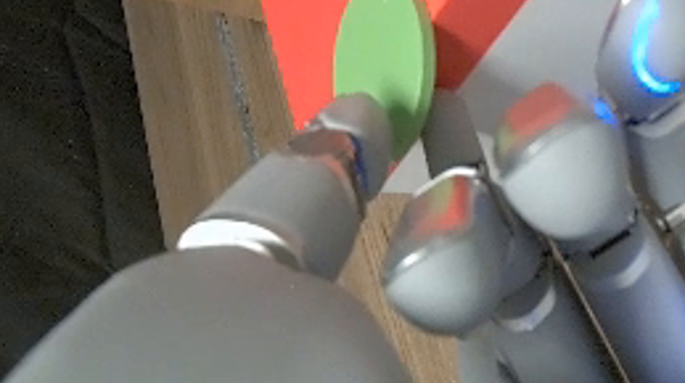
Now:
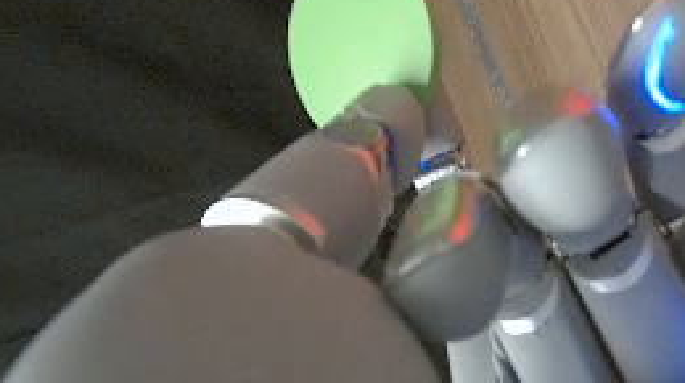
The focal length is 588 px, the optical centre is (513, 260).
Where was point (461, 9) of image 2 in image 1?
[250, 165]
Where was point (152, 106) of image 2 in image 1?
out of view
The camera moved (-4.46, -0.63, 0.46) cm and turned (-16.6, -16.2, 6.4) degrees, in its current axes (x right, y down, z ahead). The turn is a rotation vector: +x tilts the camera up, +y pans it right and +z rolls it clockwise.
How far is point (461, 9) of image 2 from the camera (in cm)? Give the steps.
In image 1: (250, 165)
Lens distortion: small, but non-square pixels can throw off triangulation
Depth by eye ≈ 44.0 cm
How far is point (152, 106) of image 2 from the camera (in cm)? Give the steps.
In image 1: out of view, so can't triangulate
Depth by eye ≈ 61.6 cm
